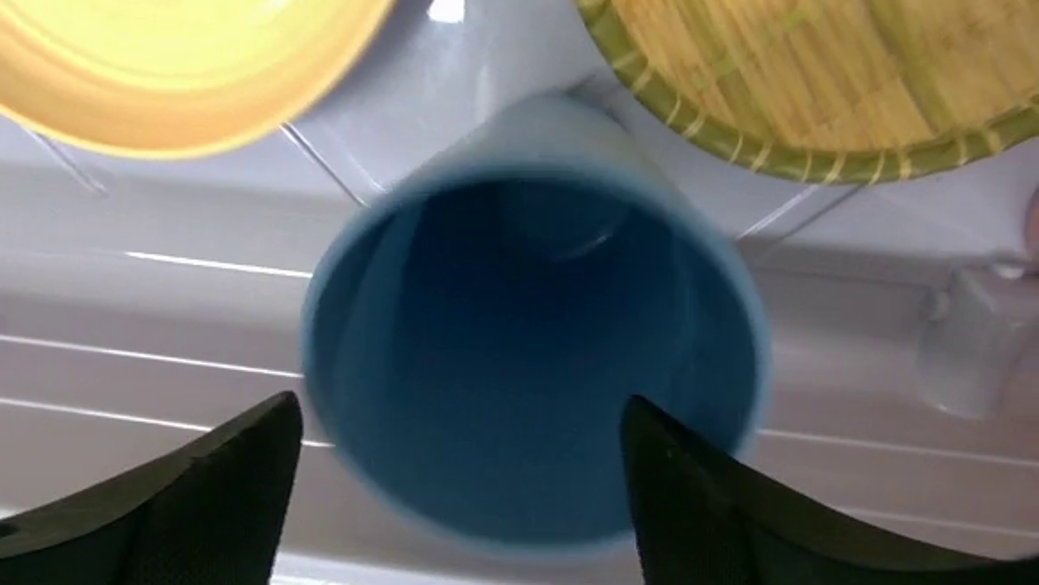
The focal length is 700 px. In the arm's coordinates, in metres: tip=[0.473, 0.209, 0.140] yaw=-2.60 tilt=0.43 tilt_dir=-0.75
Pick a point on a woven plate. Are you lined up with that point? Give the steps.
Woven plate: at (808, 20)
Spot straight below the gripper: (509, 240)
Gap right in the image ≈ 0.086 m
Gap up in the image ≈ 0.071 m
Image right, in the arm's axes = (cos(yaw), sin(yaw)) = (cos(-2.60), sin(-2.60)) = (-0.857, -0.516)
Image up, in the arm's axes = (-sin(yaw), cos(yaw)) = (0.516, -0.857)
Move = gap right * image right + gap up * image up = 0.086 * (-0.857, -0.516) + 0.071 * (0.516, -0.857) = (-0.037, -0.105) m
Target = tip + move = (0.473, 0.209) + (-0.037, -0.105) = (0.436, 0.104) m
Length of the move = sqrt((-0.037)^2 + (-0.105)^2) = 0.111 m
Lined up (within 0.02 m)? 0.111 >= 0.02, so no
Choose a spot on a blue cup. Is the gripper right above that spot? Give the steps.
Blue cup: at (533, 367)
Spot straight below the gripper: (509, 240)
Gap right in the image ≈ 0.013 m
Gap up in the image ≈ -0.017 m
Image right, in the arm's axes = (cos(yaw), sin(yaw)) = (cos(-2.60), sin(-2.60)) = (-0.857, -0.516)
Image up, in the arm's axes = (-sin(yaw), cos(yaw)) = (0.516, -0.857)
Move = gap right * image right + gap up * image up = 0.013 * (-0.857, -0.516) + (-0.017) * (0.516, -0.857) = (-0.020, 0.008) m
Target = tip + move = (0.473, 0.209) + (-0.020, 0.008) = (0.453, 0.217) m
Length of the move = sqrt((-0.020)^2 + 0.008^2) = 0.022 m
Lined up (within 0.02 m)? 0.022 >= 0.02, so no
